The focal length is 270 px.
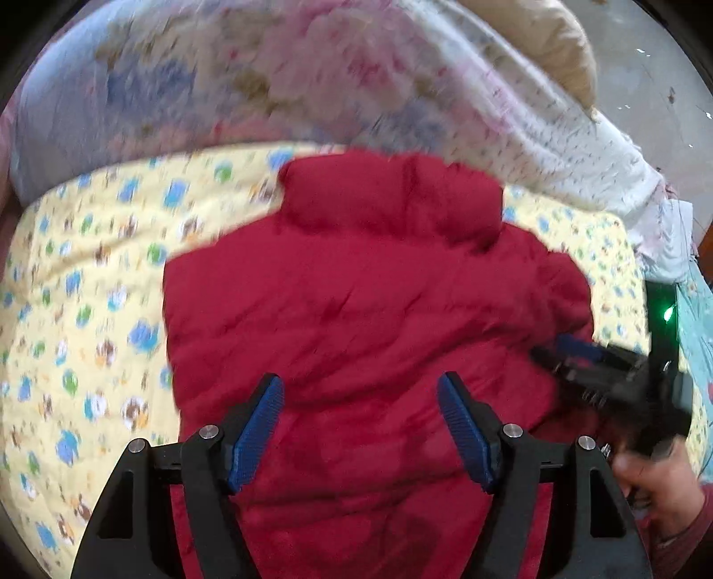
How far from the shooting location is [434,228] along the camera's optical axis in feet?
0.95

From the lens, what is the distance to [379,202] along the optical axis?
26.9 centimetres

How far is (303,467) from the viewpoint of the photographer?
14.5cm

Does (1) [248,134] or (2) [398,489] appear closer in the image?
(2) [398,489]

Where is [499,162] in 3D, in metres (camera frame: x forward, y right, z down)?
(0.411, 0.248, -0.246)

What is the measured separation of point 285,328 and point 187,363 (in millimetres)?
76

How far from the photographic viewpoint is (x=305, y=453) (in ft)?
0.49

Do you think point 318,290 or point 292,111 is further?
point 292,111

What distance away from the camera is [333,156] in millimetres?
269

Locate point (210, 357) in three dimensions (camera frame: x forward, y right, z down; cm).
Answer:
(16.8, -10.3, 3.9)

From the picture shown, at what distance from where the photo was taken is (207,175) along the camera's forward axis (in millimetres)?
293

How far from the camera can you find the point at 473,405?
0.287 ft

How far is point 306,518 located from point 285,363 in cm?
10.5

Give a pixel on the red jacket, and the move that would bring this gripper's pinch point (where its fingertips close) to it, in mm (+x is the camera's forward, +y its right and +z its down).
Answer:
(366, 303), offset (71, 4, -32)

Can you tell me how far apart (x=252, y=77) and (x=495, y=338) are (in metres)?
0.40

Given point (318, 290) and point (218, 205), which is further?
point (218, 205)

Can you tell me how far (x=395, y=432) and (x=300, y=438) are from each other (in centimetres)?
6.1

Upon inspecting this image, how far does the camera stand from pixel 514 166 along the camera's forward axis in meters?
0.42
